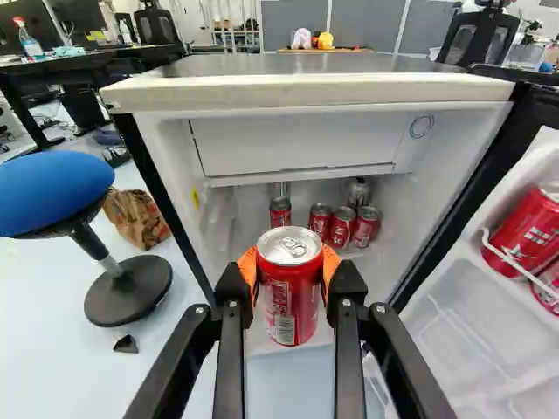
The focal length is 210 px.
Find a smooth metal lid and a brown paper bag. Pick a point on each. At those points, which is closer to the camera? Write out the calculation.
Smooth metal lid: pixel (286, 246), depth ≈ 17.9 cm
Brown paper bag: pixel (131, 209), depth ≈ 96.7 cm
Comparison: 17.9 < 96.7
Answer: smooth metal lid
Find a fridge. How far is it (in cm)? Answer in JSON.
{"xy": [225, 133], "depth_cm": 27.0}
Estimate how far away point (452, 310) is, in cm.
29.8
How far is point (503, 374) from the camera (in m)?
0.250
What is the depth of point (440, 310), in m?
0.317
